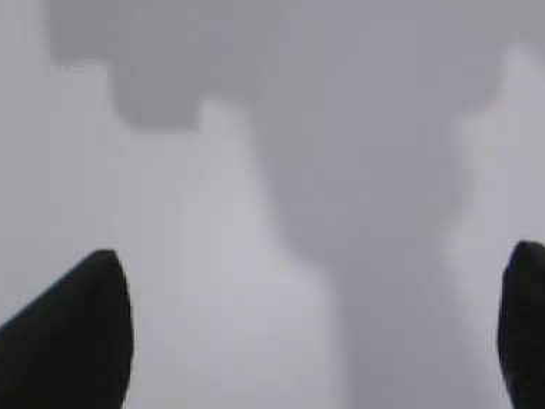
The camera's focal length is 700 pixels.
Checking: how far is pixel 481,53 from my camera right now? 0.162 meters or so.
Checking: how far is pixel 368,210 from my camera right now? 0.172 meters or so.
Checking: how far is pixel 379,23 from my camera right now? 0.162 meters or so.
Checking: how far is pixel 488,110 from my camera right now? 0.165 meters or so.
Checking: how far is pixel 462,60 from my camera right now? 0.163 meters or so.
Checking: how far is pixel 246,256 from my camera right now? 0.176 meters or so.
